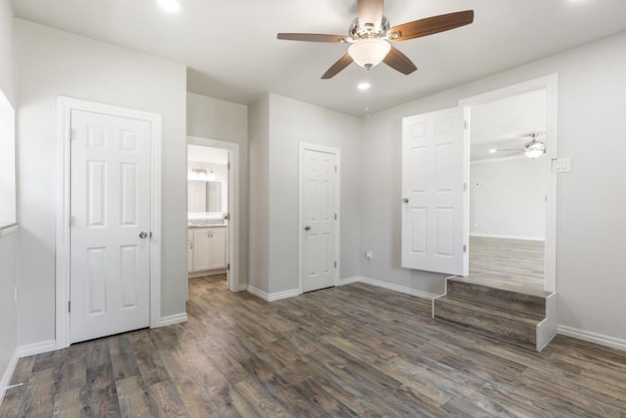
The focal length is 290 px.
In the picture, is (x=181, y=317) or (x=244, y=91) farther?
(x=244, y=91)

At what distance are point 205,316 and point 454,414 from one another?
8.78ft

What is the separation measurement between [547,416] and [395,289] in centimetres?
274

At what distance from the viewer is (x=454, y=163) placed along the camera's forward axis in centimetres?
363

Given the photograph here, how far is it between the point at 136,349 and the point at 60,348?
652 millimetres

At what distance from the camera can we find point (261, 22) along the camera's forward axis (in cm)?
246

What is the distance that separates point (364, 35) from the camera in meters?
2.02

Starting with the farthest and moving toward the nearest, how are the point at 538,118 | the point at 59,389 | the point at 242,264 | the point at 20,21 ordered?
the point at 538,118 → the point at 242,264 → the point at 20,21 → the point at 59,389

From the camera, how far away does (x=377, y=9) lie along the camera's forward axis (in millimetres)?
1866

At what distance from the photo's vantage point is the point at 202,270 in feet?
17.2

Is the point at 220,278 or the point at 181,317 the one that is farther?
the point at 220,278

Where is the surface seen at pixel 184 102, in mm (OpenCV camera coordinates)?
(-1424, -1178, 3247)

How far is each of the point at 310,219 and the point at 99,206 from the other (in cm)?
259

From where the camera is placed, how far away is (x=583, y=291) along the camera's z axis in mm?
2796

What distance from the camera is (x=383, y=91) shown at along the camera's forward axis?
391 cm

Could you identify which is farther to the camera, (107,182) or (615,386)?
(107,182)

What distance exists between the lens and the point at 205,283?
4.91 metres

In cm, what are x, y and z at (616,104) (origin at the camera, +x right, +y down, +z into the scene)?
(276, -95, 264)

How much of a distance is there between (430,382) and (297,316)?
166cm

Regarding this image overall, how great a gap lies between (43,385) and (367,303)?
10.5 ft

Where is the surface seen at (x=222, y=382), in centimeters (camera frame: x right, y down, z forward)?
(-65, 125, 211)

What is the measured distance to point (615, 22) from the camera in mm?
2442

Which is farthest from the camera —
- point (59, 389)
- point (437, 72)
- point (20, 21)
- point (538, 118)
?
point (538, 118)
